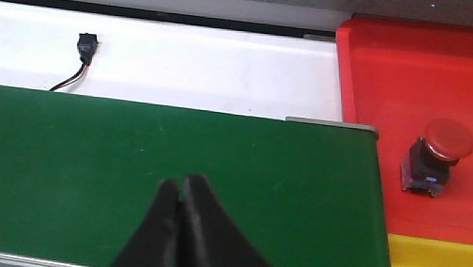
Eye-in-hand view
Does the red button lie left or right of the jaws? Right.
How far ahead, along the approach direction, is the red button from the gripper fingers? 23.2 centimeters.
